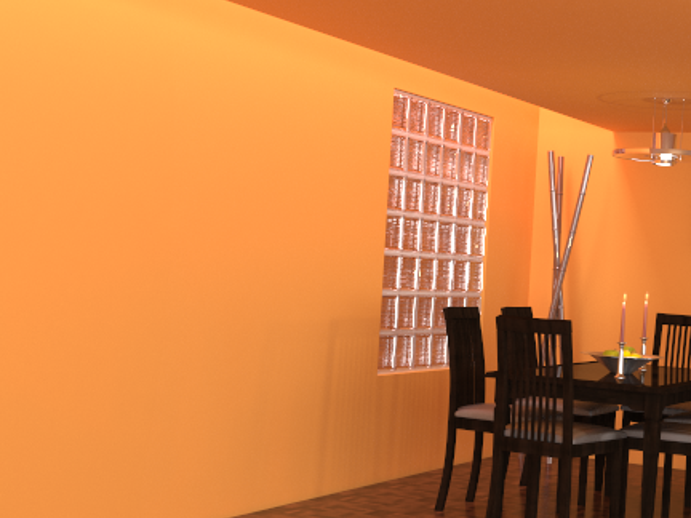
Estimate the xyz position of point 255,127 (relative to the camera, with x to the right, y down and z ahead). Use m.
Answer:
(-0.33, -0.48, 5.19)

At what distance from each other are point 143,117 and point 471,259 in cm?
266

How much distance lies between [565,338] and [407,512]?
1.12m

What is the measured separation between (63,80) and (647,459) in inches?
93.8

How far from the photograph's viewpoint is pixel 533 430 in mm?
4886

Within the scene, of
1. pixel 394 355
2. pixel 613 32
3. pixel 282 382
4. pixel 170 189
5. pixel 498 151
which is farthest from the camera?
pixel 498 151

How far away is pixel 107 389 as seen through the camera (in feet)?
14.9

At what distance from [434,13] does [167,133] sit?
1040 mm

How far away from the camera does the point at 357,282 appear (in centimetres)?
592

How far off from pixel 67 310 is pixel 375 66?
2.11m

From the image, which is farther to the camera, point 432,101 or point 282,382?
point 432,101

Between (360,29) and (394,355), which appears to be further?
(394,355)

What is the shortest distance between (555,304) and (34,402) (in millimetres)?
3526

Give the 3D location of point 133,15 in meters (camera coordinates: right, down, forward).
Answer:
(-0.67, -0.78, 4.56)

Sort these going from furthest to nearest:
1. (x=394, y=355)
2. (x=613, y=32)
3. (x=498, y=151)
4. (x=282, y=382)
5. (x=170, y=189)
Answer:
(x=498, y=151) > (x=394, y=355) > (x=282, y=382) > (x=170, y=189) > (x=613, y=32)

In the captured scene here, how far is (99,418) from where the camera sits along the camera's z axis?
178 inches

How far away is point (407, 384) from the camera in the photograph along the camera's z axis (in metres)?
6.37

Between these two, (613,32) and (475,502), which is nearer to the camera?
(613,32)

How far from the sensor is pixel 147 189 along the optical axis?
15.3 feet

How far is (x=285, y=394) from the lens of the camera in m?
5.47

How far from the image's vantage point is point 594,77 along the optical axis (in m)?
5.39

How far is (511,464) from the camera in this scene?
698 cm

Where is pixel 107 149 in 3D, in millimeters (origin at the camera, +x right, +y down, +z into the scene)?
(-742, -343, 4481)
